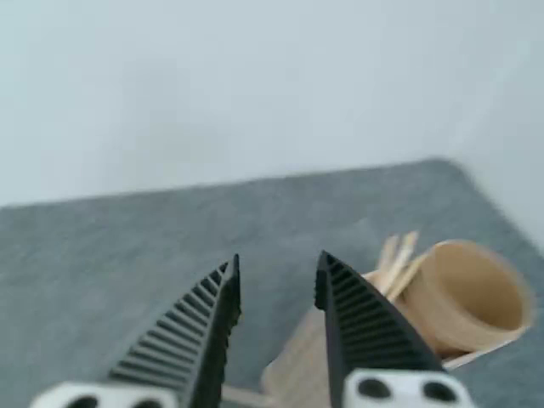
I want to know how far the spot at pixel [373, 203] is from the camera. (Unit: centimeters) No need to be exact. about 53 cm
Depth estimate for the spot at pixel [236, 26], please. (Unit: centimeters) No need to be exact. about 38 cm
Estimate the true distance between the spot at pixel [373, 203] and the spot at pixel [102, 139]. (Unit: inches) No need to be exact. about 14 in
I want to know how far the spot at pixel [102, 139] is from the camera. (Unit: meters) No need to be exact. about 0.44 m
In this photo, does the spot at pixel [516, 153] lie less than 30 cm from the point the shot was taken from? no
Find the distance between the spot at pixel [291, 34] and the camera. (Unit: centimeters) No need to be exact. about 40 cm
